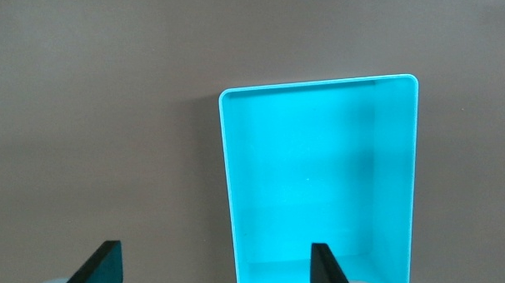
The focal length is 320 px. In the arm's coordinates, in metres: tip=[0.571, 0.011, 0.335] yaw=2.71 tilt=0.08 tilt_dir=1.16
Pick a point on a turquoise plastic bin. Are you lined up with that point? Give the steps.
Turquoise plastic bin: at (320, 152)
Going straight down, the gripper lands at: (229, 141)
Error right in the image ≈ 0.140 m
Error up in the image ≈ -0.042 m
Image right, in the arm's axes = (cos(yaw), sin(yaw)) = (cos(2.71), sin(2.71)) = (-0.908, 0.418)
Image up, in the arm's axes = (-sin(yaw), cos(yaw)) = (-0.418, -0.908)
Move = error right × image right + error up × image up = 0.140 × (-0.908, 0.418) + (-0.042) × (-0.418, -0.908) = (-0.110, 0.097) m
New position = tip + move = (0.571, 0.011) + (-0.110, 0.097) = (0.461, 0.108) m
Distance to move = √((-0.110)² + 0.097²) = 0.147 m
Lined up (within 0.02 m)? 0.147 ≥ 0.02, so no
